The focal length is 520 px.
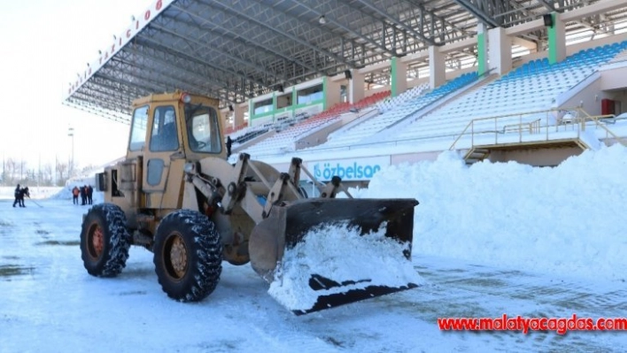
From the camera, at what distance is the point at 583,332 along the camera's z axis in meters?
4.79

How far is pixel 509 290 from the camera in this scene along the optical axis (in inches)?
256

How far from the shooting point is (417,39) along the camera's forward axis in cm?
3016

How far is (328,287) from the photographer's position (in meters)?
5.17

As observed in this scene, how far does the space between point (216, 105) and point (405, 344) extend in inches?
171

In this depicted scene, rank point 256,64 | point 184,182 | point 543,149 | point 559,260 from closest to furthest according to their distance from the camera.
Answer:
point 184,182 → point 559,260 → point 543,149 → point 256,64

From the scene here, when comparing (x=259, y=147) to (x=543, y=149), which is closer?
(x=543, y=149)

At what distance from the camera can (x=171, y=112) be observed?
6914mm

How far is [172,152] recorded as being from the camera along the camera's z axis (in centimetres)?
684

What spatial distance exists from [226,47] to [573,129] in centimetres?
2649

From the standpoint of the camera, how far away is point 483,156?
13555mm

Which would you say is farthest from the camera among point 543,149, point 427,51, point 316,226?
point 427,51

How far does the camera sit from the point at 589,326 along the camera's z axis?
4.92m

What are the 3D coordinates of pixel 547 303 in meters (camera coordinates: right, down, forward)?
(2.65, 1.43, 5.85)

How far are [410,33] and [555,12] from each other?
25.9 feet

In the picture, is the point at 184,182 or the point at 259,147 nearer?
the point at 184,182

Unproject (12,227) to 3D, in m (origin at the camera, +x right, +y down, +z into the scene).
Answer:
(-9.20, 1.57, 15.81)

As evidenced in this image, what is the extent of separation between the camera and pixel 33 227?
52.2ft

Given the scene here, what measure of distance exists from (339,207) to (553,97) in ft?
49.1

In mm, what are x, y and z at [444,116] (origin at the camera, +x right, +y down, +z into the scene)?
(5439, -2507, 21516)

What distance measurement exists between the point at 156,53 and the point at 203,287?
34.8 meters

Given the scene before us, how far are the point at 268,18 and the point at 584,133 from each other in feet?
68.2

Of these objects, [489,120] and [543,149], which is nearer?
[543,149]
